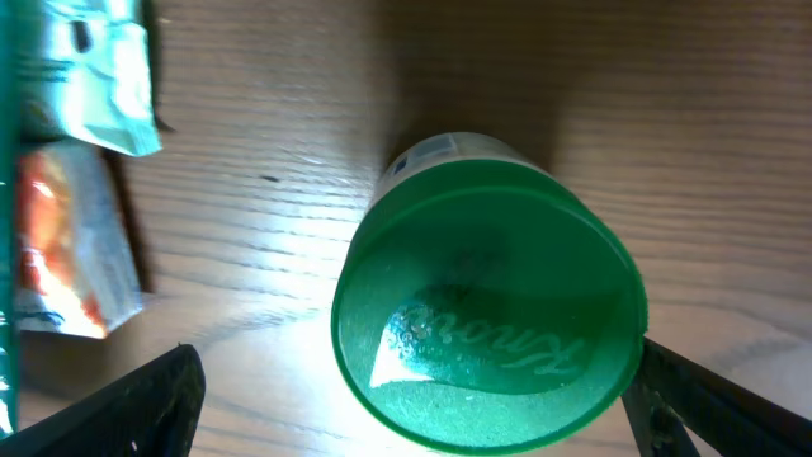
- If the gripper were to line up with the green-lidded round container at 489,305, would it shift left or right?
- Aligning the TCP with the green-lidded round container at 489,305 requires a shift to the right.
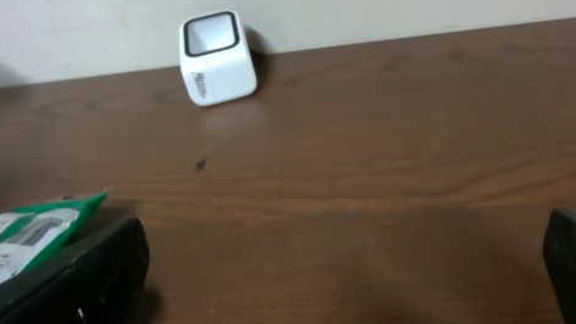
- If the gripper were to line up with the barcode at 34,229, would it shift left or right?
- Aligning the TCP with the barcode at 34,229 requires a shift to the left.
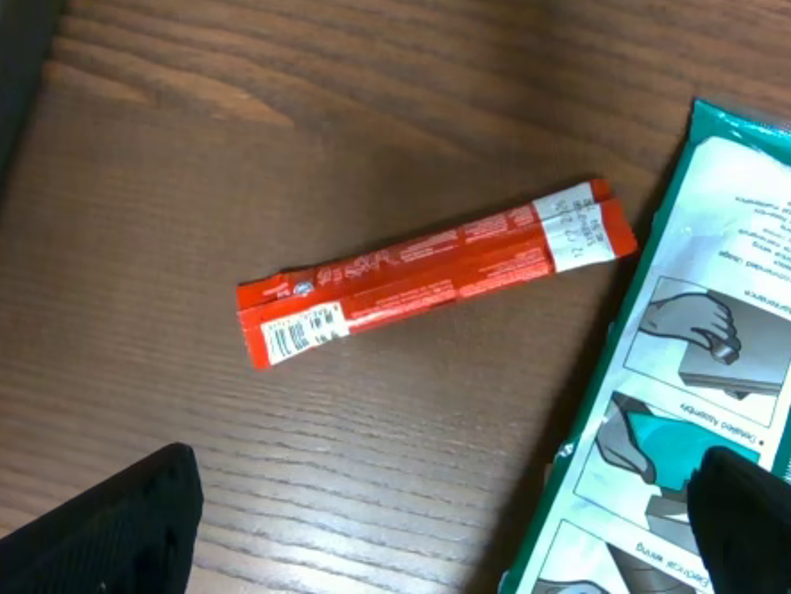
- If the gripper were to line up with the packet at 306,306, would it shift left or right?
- Aligning the TCP with the packet at 306,306 requires a shift to the left.
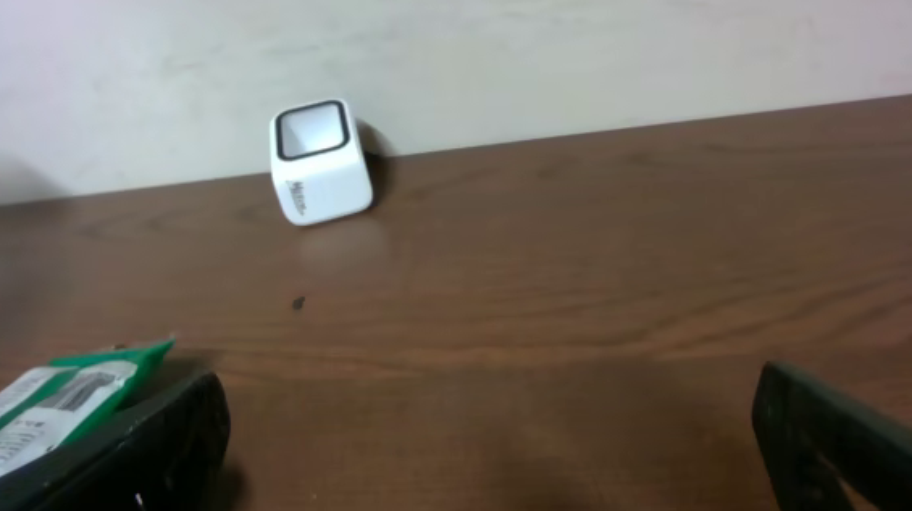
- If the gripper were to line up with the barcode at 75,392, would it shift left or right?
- Aligning the TCP with the barcode at 75,392 requires a shift to the left.
